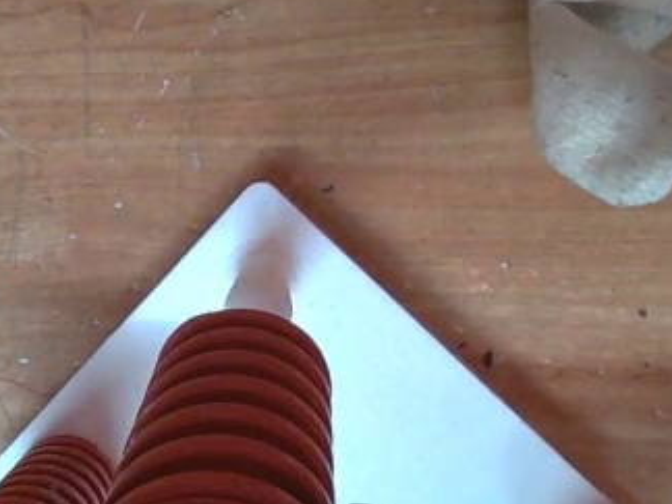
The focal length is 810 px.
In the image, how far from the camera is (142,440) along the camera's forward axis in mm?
99

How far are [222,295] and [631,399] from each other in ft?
0.394

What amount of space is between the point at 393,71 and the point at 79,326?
0.378ft

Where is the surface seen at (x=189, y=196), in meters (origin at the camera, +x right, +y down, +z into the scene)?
(-0.042, -0.016, 0.228)

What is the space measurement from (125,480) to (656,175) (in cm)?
13.7

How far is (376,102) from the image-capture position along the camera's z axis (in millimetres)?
230

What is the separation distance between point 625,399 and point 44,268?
0.171 metres

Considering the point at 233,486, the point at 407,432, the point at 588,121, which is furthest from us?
the point at 407,432

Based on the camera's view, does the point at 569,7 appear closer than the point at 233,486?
No

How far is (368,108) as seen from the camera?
0.230 m

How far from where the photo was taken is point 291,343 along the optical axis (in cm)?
12.0

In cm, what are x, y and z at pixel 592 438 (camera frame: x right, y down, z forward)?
(7.2, 5.3, 24.3)

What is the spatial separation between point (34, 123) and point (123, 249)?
4.5 cm

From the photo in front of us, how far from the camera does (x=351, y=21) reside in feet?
0.746

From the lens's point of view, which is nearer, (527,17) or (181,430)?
(181,430)

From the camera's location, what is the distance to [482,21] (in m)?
0.230

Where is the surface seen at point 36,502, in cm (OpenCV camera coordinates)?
(-6.6, 5.6, 16.9)

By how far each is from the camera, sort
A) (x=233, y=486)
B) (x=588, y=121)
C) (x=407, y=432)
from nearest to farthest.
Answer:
1. (x=233, y=486)
2. (x=588, y=121)
3. (x=407, y=432)

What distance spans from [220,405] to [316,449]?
14mm

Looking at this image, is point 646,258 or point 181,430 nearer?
point 181,430

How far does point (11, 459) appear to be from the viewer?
0.705 ft

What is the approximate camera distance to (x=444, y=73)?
0.231m

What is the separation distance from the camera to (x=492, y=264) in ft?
0.775
